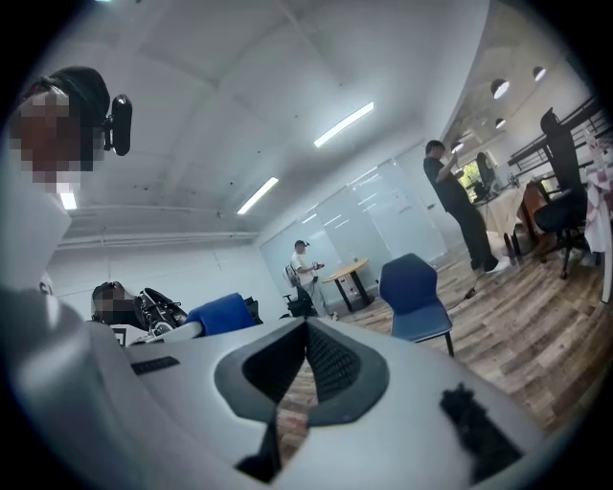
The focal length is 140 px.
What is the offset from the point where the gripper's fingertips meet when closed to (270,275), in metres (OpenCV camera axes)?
(-1.172, 0.795, 4.259)

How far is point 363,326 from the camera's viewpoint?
5.997 ft

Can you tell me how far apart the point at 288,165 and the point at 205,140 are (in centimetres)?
200.7

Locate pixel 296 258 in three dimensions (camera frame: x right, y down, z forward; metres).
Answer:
(-0.222, 0.202, 2.630)

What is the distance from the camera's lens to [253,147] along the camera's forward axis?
2579 millimetres

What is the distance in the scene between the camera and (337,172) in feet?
10.645

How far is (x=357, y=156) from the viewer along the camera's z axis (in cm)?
299.8

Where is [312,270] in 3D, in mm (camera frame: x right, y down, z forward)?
(76, 410, 2608)

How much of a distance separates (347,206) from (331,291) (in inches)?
83.16

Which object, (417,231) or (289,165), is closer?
(417,231)

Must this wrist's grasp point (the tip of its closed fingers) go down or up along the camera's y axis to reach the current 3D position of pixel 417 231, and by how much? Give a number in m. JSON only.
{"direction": "up", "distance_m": 0.409}

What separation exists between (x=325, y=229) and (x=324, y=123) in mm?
2439

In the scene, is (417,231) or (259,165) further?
(259,165)

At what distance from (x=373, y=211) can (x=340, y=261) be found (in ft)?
4.371

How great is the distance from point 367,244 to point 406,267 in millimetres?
2200

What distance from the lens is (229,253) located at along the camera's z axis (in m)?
3.752

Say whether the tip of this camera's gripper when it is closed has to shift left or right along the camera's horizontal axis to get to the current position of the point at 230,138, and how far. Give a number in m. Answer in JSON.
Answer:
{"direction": "left", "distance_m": 1.483}

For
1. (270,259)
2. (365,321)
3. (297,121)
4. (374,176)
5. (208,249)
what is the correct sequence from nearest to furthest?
(365,321)
(297,121)
(374,176)
(208,249)
(270,259)

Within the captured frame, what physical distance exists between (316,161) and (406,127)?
2374 millimetres

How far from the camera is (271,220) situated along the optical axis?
163.85 inches

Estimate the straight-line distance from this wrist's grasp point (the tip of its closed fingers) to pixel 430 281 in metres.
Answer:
1.181

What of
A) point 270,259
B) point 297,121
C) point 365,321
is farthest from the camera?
point 270,259

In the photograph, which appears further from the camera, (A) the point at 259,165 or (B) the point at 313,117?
(A) the point at 259,165

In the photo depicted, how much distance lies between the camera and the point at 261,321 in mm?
2917

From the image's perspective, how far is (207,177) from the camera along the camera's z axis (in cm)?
266.9

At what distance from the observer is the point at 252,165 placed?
2962 millimetres

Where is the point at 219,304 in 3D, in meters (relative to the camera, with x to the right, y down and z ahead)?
(-0.143, 0.092, 0.203)
